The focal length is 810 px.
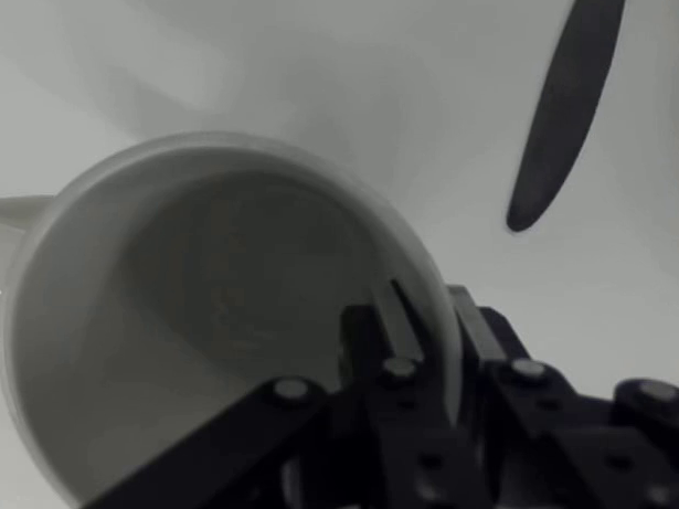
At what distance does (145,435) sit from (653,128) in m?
0.174

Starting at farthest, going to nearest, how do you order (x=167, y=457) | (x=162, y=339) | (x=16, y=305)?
1. (x=162, y=339)
2. (x=16, y=305)
3. (x=167, y=457)

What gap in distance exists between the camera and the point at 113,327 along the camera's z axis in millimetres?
217

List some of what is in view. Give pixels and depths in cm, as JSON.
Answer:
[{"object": "mug", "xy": [193, 309], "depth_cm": 24.7}]

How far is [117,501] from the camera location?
9.7cm

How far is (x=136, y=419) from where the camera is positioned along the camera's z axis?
213 mm

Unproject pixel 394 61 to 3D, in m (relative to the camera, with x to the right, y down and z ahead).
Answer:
(0.017, -0.059, 0.248)

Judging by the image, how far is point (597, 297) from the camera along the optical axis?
26.3cm

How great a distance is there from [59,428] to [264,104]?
0.116 m

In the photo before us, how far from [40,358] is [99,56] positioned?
104 mm

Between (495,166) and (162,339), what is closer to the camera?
(162,339)

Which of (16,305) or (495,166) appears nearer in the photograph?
(16,305)

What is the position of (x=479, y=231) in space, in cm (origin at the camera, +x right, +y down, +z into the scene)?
(4.4, -0.7, 25.9)

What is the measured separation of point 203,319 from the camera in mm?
249

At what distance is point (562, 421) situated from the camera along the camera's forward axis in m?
0.118

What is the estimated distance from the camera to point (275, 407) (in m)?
0.118

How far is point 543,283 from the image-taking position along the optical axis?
26.2 centimetres

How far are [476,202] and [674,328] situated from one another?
0.075m
